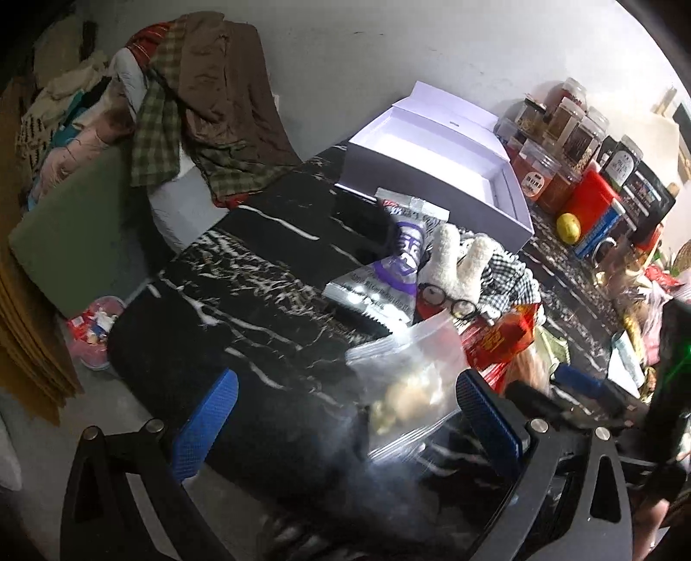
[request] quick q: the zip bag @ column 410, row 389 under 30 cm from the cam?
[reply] Yes.
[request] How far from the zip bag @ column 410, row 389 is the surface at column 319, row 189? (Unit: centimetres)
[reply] 22 cm.
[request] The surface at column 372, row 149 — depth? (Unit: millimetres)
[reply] 234 mm.
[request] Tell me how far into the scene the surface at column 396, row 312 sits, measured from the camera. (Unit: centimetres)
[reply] 18 cm.
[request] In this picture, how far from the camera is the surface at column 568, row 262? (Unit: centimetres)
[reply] 34 cm.
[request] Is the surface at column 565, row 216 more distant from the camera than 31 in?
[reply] No.
